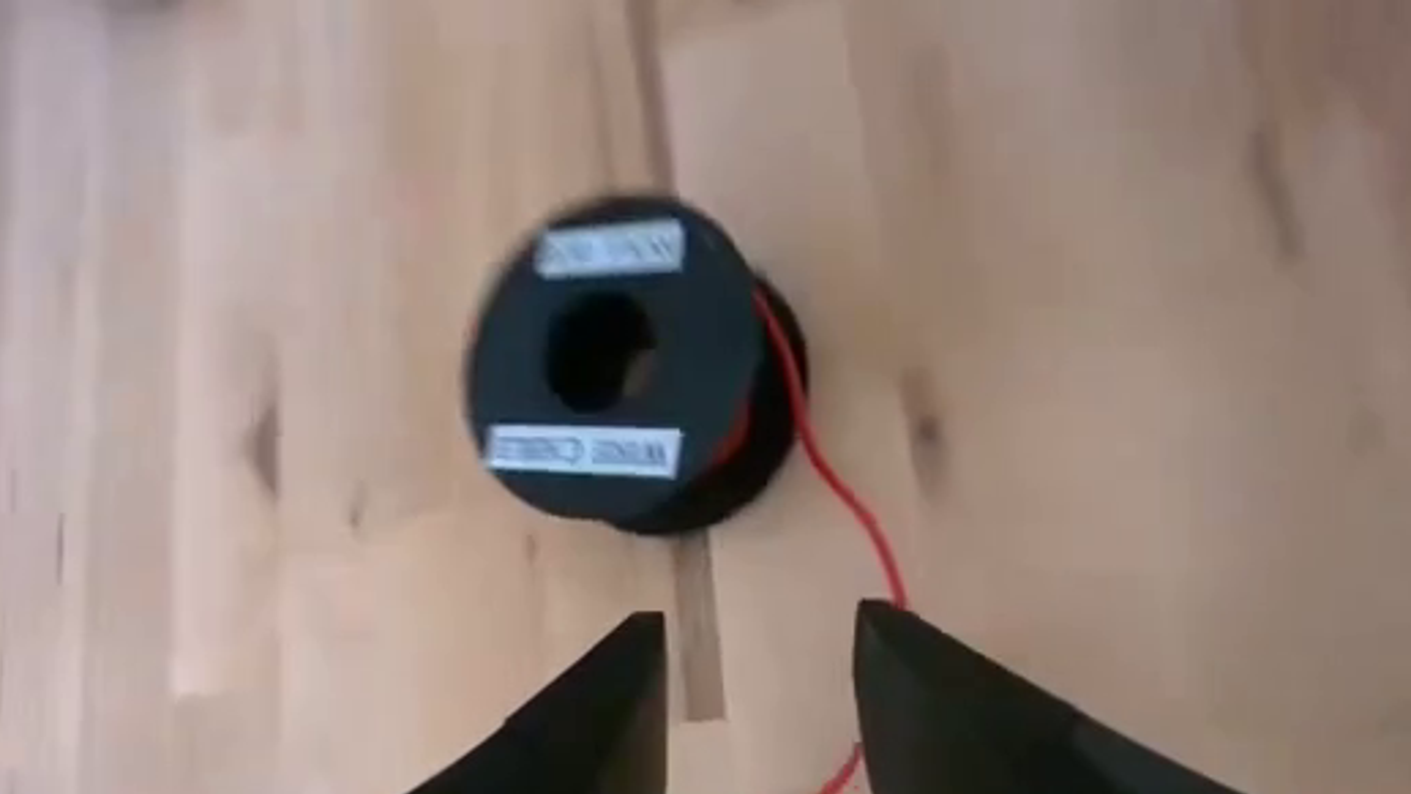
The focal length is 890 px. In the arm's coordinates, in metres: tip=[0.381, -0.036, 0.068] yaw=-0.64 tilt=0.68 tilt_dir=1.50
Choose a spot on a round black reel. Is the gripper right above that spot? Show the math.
Round black reel: at (629, 394)
Spot straight below the gripper: (892, 666)
Error right in the image ≈ -0.044 m
Error up in the image ≈ 0.054 m
Image right, in the arm's axes = (cos(yaw), sin(yaw)) = (cos(-0.64), sin(-0.64)) = (0.802, -0.597)
Image up, in the arm's axes = (-sin(yaw), cos(yaw)) = (0.597, 0.802)
Move = error right × image right + error up × image up = -0.044 × (0.802, -0.597) + 0.054 × (0.597, 0.802) = (-0.003, 0.070) m
New position = tip + move = (0.381, -0.036) + (-0.003, 0.070) = (0.378, 0.034) m
Length of the move = √((-0.003)² + 0.070²) = 0.070 m
Lined up (within 0.02 m)? 0.070 ≥ 0.02, so no
